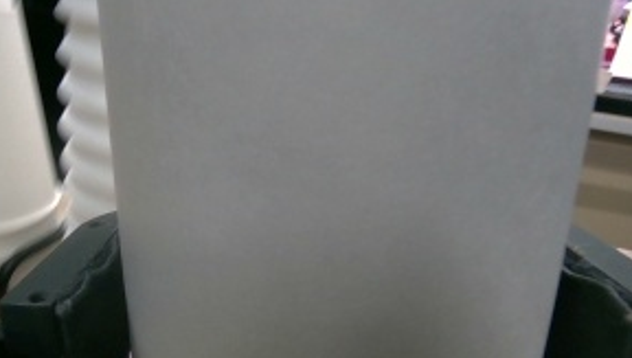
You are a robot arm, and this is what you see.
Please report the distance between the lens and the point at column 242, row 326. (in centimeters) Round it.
About 6 cm
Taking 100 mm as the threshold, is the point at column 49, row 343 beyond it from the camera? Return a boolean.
False
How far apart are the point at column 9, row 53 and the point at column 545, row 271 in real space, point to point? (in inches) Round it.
About 9 in
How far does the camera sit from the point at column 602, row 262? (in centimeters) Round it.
About 8 cm
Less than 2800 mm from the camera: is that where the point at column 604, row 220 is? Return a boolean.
True
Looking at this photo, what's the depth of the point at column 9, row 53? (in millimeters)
About 209 mm
